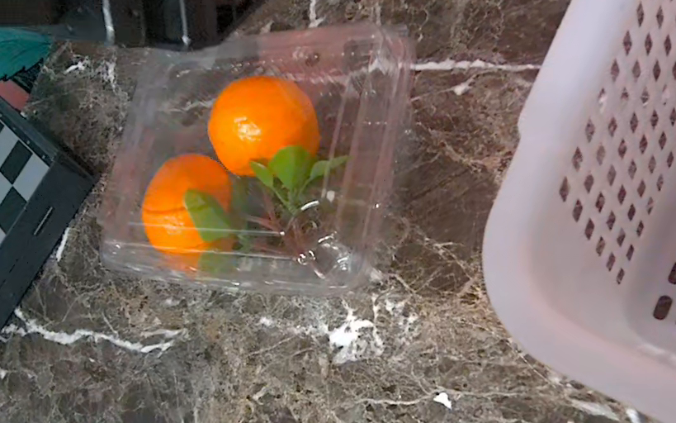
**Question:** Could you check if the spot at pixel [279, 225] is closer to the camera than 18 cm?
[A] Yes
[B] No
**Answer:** B

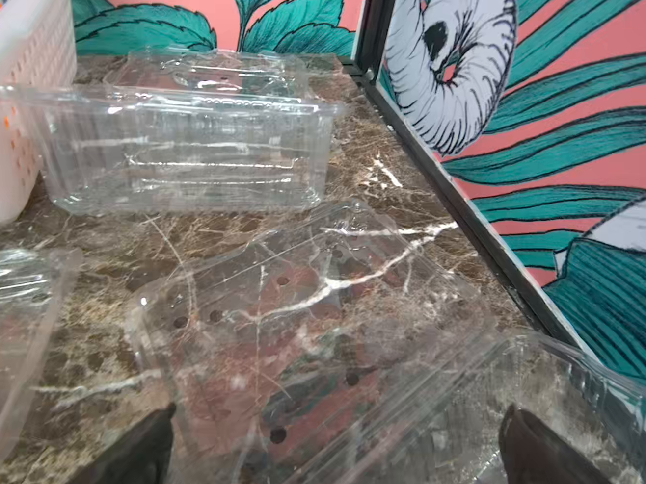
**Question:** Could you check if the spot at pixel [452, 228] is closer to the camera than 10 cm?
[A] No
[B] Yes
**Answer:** A

